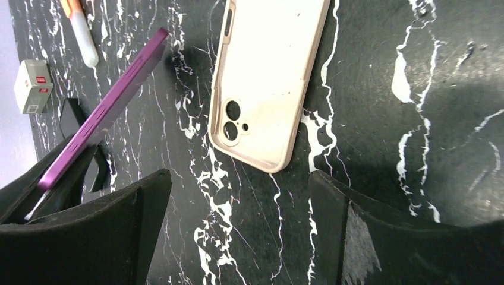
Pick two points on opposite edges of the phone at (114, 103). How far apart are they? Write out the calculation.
True size ≈ 13.8 cm
Opposite edges: (46, 190), (166, 37)
Apparent size = √((166 - 46)² + (190 - 37)²) = 194 px
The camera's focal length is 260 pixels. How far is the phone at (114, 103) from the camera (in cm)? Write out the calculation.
Depth = focal length · true size / apparent size = 260 · 13.8 / 194 = 18.5 cm
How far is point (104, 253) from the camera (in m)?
0.082
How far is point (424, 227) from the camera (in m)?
0.065
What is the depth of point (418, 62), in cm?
13.3
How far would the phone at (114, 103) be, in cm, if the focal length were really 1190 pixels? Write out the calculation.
Depth = focal length · true size / apparent size = 1190 · 13.8 / 194 = 84.6 cm
